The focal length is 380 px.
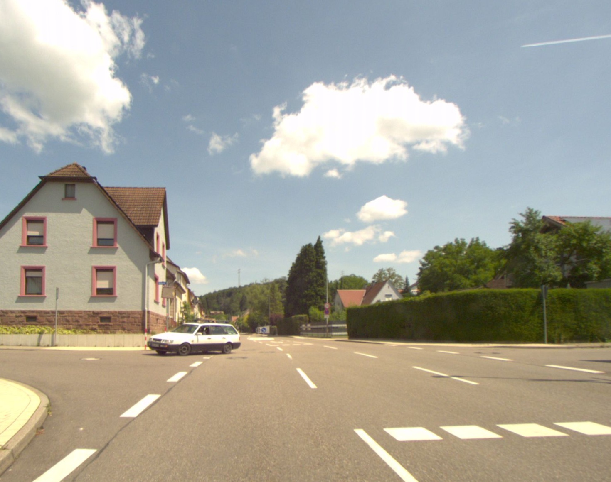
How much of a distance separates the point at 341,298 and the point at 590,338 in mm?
51566

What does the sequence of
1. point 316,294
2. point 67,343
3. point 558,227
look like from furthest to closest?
point 316,294 > point 558,227 > point 67,343

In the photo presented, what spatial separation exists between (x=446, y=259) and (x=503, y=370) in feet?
204

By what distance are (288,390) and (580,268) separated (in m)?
23.3

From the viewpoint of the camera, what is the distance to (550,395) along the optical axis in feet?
27.8

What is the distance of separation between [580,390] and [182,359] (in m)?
11.9

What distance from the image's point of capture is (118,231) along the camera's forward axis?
67.6 ft

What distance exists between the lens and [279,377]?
1059 centimetres

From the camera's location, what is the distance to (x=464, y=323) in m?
22.7

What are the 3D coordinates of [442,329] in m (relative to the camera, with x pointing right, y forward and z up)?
(7.78, 23.18, -5.31)

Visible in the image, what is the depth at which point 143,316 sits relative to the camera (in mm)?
19738

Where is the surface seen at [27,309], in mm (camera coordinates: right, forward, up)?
(-16036, 19117, -3699)

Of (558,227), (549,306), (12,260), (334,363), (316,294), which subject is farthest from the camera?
(316,294)

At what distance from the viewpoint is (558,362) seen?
1529 cm

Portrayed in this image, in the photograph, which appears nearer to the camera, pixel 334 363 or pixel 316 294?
pixel 334 363

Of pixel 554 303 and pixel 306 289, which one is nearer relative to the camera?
pixel 554 303

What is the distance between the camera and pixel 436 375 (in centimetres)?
1132

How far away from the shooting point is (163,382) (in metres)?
8.48

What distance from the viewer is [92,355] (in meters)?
14.6

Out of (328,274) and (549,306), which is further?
(328,274)

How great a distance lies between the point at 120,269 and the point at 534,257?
24483 mm

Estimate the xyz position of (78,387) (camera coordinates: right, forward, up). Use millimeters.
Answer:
(-5226, 7504, -3296)

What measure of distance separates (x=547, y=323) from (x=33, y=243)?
28764 millimetres
